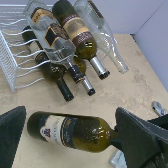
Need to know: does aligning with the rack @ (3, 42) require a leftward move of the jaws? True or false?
True.
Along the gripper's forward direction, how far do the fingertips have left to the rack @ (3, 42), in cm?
24.5 centimetres ahead.
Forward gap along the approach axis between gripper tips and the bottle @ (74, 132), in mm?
50 millimetres forward.
